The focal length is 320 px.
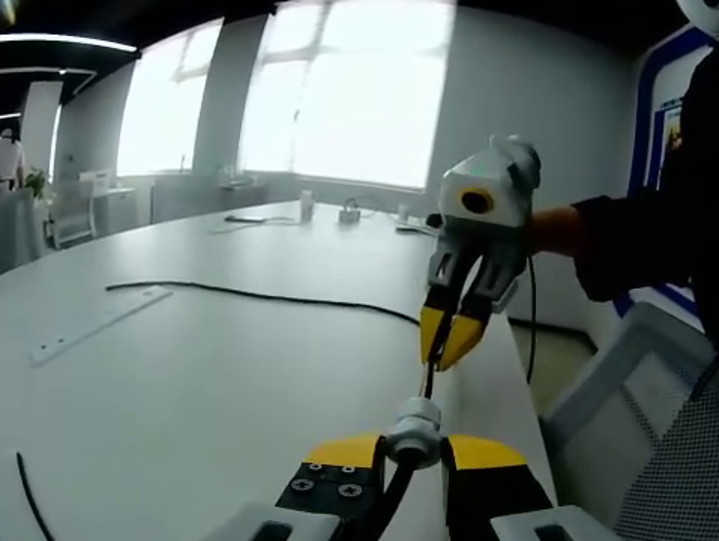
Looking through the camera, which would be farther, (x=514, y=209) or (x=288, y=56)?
(x=288, y=56)

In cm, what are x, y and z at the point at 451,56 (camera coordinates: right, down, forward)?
(61.9, -166.9, 197.5)

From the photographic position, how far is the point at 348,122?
239.0cm

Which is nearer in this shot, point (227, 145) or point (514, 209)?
point (514, 209)

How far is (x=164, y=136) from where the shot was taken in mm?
2944

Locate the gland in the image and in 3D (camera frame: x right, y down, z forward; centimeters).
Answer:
(415, 427), at (1.9, 5.8, 10.7)

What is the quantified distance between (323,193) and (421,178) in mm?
804

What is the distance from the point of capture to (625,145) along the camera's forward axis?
1.66m

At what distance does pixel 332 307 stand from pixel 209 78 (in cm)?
331.9

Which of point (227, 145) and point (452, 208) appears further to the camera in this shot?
point (227, 145)

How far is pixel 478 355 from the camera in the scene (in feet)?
1.31

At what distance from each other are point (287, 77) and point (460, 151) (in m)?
1.67

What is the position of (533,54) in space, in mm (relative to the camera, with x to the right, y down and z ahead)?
(1227, -1706, 1753)

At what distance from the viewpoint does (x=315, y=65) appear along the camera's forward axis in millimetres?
2337

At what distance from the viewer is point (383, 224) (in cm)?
145.9

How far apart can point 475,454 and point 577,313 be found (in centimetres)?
286.3

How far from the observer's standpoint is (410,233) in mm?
1316

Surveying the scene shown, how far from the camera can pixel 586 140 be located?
5.857 ft
